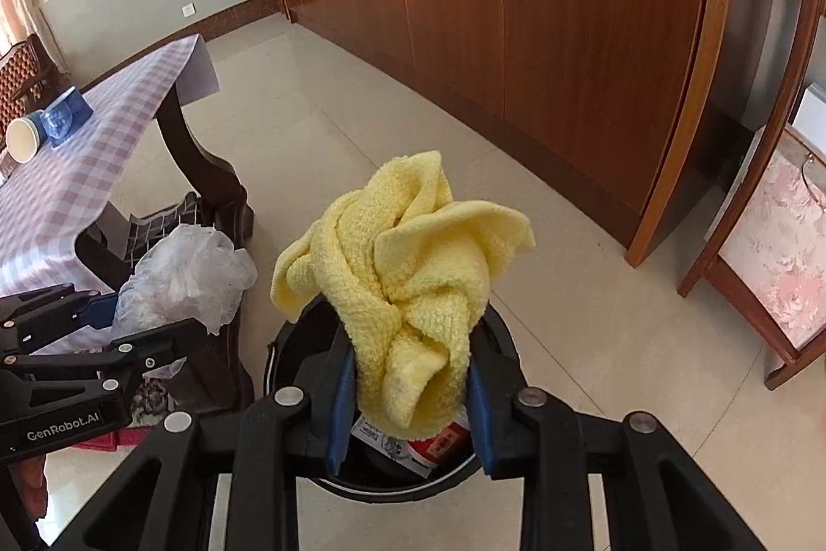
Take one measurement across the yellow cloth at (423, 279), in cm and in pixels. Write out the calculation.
Actual size ≈ 5.9 cm
Endpoints: (355, 348), (499, 205)
Size in pixels = √((499 − 355)² + (348 − 205)²) = 203 px
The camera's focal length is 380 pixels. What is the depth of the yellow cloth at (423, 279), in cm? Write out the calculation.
Distance = focal length × actual size / size in pixels = 380 × 5.9 / 203 = 11.0 cm
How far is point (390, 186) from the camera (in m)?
0.117
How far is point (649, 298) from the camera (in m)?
0.585
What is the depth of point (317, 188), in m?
0.903
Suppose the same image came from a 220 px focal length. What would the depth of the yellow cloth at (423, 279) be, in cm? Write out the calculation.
Distance = focal length × actual size / size in pixels = 220 × 5.9 / 203 = 6.4 cm
